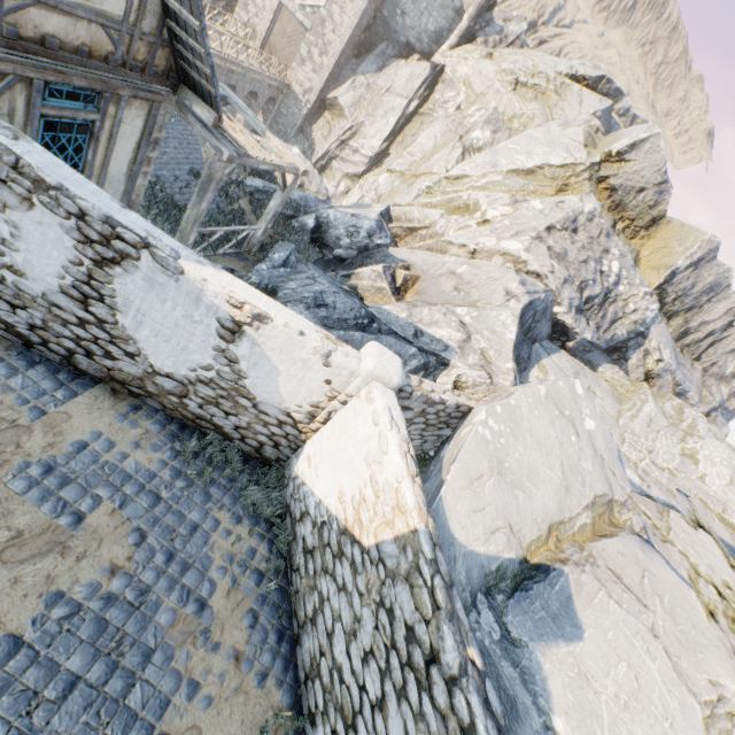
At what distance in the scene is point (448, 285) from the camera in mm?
11734

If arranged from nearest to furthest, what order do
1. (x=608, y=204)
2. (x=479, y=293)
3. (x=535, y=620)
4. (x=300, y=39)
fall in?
1. (x=535, y=620)
2. (x=479, y=293)
3. (x=608, y=204)
4. (x=300, y=39)

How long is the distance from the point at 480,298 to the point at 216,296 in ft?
26.4

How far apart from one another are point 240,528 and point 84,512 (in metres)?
2.16

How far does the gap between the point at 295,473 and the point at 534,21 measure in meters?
75.9

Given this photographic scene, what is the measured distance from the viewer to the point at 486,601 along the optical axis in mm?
4883

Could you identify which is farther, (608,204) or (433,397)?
(608,204)

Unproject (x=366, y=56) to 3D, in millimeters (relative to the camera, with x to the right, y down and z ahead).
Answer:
(-48, -26205, 31000)

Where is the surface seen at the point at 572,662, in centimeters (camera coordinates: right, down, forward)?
(237, 341, 425)

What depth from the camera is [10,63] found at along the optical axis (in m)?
4.26

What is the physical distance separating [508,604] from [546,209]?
546 inches

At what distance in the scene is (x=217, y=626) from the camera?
16.5 ft

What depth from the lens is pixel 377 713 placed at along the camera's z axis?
13.6ft

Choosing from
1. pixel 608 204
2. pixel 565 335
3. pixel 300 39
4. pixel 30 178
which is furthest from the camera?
pixel 300 39

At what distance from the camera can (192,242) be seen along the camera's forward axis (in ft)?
28.7

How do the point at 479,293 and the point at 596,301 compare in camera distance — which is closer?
the point at 479,293

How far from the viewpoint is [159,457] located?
5938 millimetres

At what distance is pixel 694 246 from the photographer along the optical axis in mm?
18609

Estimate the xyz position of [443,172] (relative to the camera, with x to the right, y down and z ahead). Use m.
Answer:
(4.66, -11.87, 22.41)

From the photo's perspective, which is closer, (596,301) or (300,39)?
(596,301)

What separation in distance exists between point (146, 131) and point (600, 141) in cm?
2488

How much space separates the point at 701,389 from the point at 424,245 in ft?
64.3

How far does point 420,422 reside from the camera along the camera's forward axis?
23.6 ft
